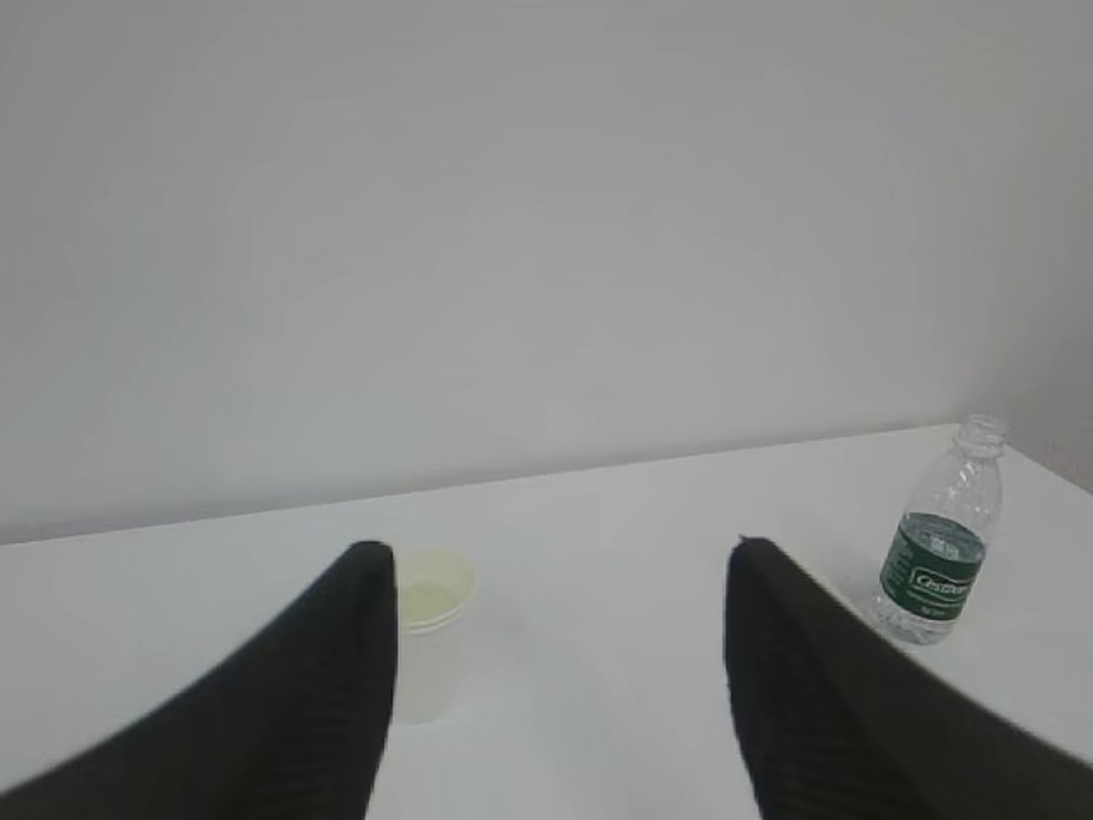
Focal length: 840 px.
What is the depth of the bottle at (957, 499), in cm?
61.3
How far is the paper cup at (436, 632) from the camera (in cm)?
50.7
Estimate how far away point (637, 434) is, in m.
0.849
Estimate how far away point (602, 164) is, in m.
0.702
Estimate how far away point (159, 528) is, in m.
0.660
